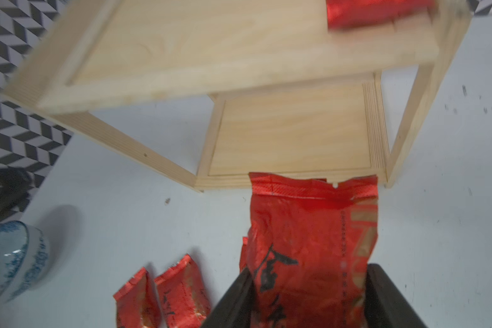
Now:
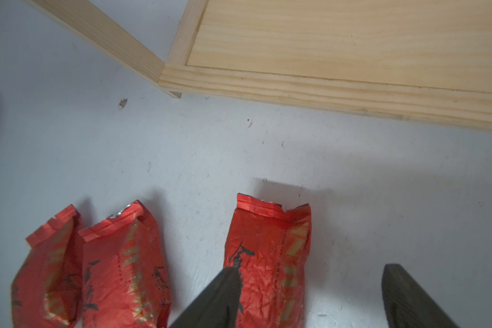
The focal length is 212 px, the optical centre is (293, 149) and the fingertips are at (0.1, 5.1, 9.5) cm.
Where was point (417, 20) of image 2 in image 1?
[314, 139]
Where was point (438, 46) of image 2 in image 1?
[324, 150]
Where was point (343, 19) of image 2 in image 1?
[284, 142]
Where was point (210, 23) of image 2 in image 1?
[219, 151]
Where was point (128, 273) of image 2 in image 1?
[189, 291]
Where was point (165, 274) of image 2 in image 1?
[205, 293]
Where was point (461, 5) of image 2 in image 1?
[331, 130]
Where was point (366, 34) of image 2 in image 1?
[294, 148]
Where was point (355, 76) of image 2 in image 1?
[291, 169]
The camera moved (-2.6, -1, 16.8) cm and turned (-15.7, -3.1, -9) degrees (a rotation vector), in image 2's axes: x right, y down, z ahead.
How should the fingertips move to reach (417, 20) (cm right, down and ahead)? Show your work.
In image 1: (314, 139)
Lens distortion: small
Without the rotation = (314, 139) rotated by (15.7, 3.1, 9) degrees = (333, 83)
Shift in x = 333 − 417 = -84 px
Pixels from centre = 333 − 293 = 40 px
Depth = (focal length × move right − pixels from centre × move ahead) / shift = (212 × (-2.6) − 40 × 16.8) / (-84) = (-551.2 − 672) / (-84) = -1223.2 / (-84) = 14.6 cm
Right of the camera ≈ 8.5 cm
Down from the camera ≈ -8.4 cm
From the fingertips = (right, down, depth) − fingertips = (8.5, -8.4, 14.6) − (0.1, 5.1, 9.5) = (8.4, -13.5, 5.1) cm
If I closed now, would that point be between the fingertips? no
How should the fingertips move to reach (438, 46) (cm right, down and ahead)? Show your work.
In image 1: (324, 150)
Lens distortion: small
Without the rotation = (324, 150) rotated by (15.7, 3.1, 9) degrees = (341, 97)
Shift in x = 341 − 438 = -97 px
Pixels from centre = 341 − 293 = 48 px
Depth = (focal length × move right − pixels from centre × move ahead) / shift = (212 × (-2.6) − 48 × 16.8) / (-97) = (-551.2 − 806.4) / (-97) = -1357.6 / (-97) = 14.0 cm
Right of the camera ≈ 9.5 cm
Down from the camera ≈ -6.4 cm
From the fingertips = (right, down, depth) − fingertips = (9.5, -6.4, 14.0) − (0.1, 5.1, 9.5) = (9.4, -11.5, 4.5) cm
If I closed now, would that point be between the fingertips? no
